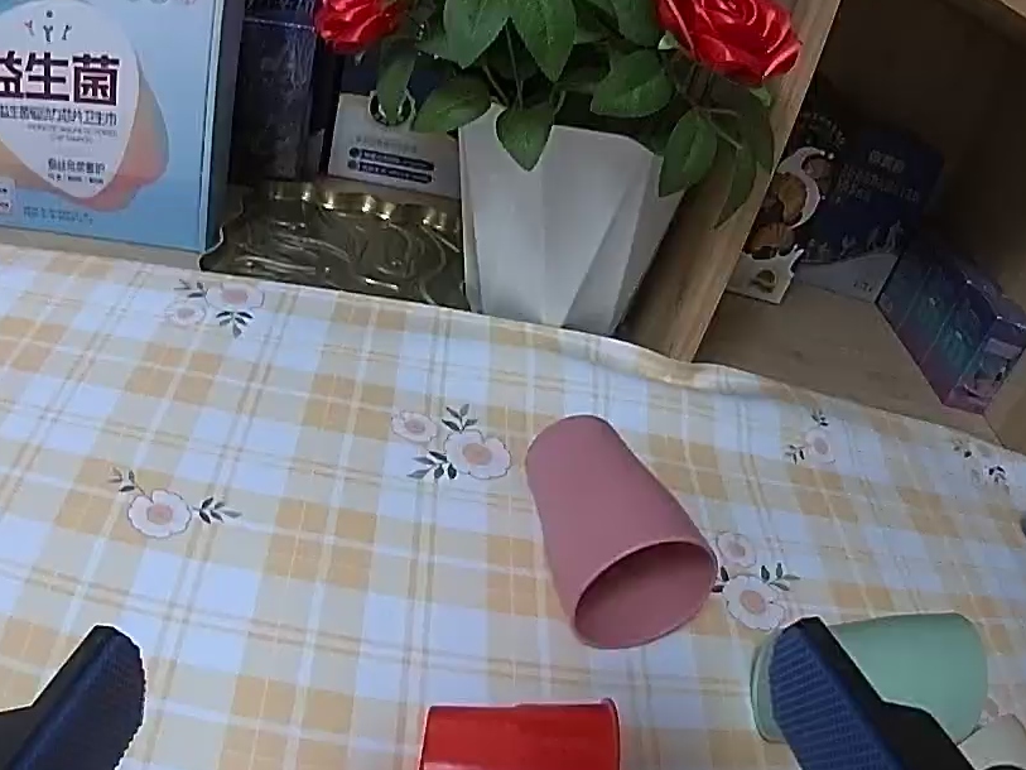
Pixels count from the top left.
After a horizontal flip of the picture, which one should I tell a viewer is the rightmost, the pink cup at (586, 468) or the mint-green cup at (923, 662)?
the pink cup
If you scanned the image starting at its left edge, which would you reach last, the pink cup at (586, 468) or the mint-green cup at (923, 662)?
the mint-green cup
If a lid made to fit the light blue box at (67, 70) were put over the pink cup at (586, 468), would it be too small?
no
The light blue box at (67, 70) is smaller than the pink cup at (586, 468) in real life: true or false?
false
Which way should the wrist camera pan, right or left, to bring the light blue box at (67, 70) to the middle of the image?
left
